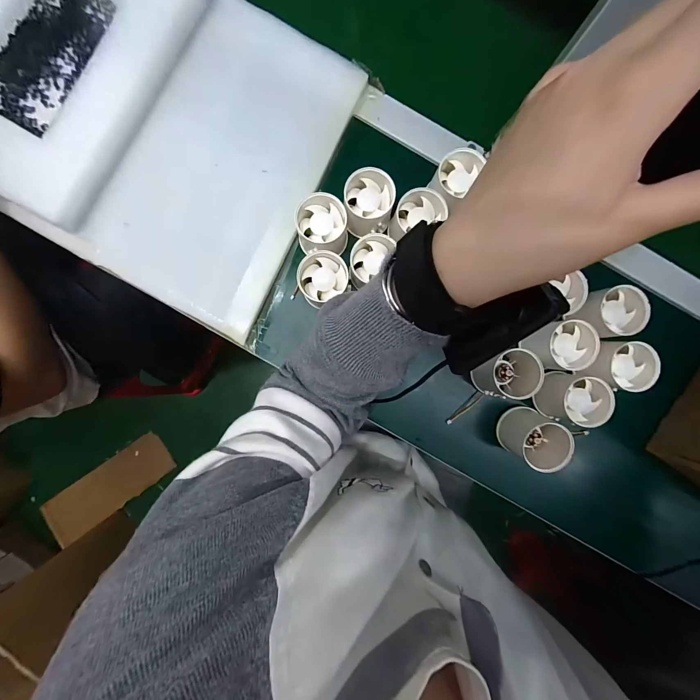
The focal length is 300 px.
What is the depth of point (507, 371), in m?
0.303
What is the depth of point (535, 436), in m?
0.304
